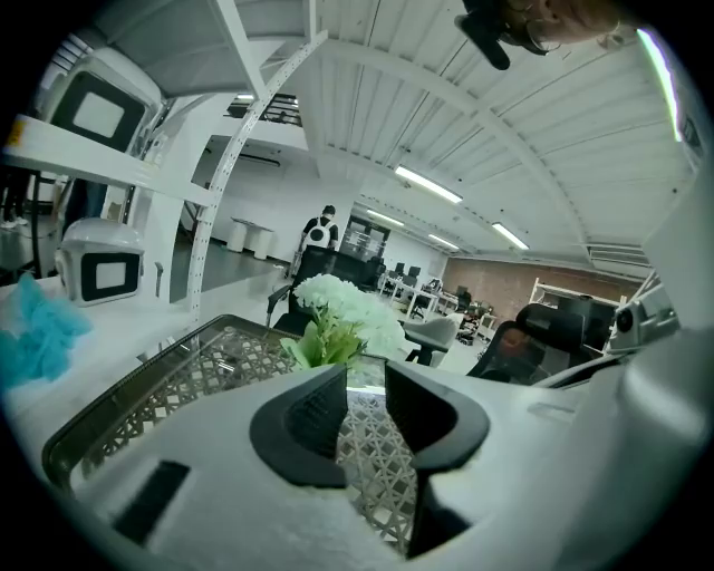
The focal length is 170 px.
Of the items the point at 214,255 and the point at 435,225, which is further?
the point at 435,225

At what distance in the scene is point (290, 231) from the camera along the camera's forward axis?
3.70 metres

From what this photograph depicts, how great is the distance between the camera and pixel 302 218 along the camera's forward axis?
3.71 m

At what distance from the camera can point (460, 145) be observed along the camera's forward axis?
5.478 feet

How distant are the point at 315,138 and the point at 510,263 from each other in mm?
5836

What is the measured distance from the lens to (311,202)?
145.33 inches

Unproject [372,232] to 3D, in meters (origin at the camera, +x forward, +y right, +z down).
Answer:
(4.384, 0.347, -1.324)

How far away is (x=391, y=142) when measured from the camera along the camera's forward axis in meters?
2.13

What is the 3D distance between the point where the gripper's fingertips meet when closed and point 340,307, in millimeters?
78

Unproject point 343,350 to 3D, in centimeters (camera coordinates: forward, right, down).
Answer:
(19.1, -1.9, 8.2)

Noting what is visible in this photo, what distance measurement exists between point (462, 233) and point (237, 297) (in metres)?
5.41

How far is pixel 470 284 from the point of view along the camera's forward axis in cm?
511.3

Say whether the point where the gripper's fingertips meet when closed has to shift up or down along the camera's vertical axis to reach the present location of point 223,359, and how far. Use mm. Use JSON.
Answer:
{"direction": "down", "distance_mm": 138}

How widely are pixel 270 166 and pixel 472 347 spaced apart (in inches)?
248.80

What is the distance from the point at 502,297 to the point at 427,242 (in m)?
2.78

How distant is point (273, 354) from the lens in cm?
43.3

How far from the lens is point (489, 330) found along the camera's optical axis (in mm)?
4081

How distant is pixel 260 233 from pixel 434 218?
4.34m

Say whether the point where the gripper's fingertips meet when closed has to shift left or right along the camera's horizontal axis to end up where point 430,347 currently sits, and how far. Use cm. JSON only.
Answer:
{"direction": "right", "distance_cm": 31.3}

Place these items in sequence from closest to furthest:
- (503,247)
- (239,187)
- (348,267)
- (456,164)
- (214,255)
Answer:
(348,267), (456,164), (214,255), (239,187), (503,247)

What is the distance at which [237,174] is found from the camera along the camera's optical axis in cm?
313.5

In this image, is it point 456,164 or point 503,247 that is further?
point 503,247

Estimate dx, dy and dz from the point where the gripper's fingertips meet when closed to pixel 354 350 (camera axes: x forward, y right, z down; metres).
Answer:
(0.083, -0.014, 0.029)

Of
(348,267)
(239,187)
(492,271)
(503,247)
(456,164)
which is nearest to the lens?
(348,267)

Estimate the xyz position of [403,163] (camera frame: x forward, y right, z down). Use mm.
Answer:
(2555, 777, -2091)

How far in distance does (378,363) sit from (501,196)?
11.110ft

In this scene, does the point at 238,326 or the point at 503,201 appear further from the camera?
the point at 503,201
